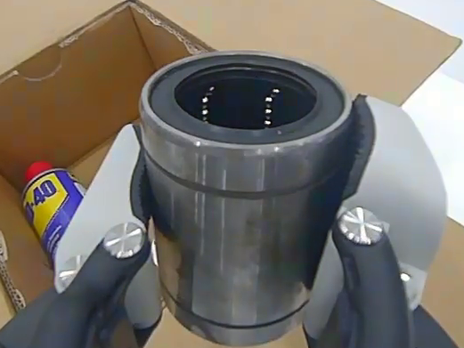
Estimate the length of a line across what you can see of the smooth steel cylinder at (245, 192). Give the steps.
Real size ≈ 8.1 cm
Opposite edges: (245, 52), (245, 344)
Size in the image = 344 - 52 = 292 px
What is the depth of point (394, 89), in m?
0.301
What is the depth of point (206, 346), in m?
0.377
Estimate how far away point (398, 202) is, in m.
0.084
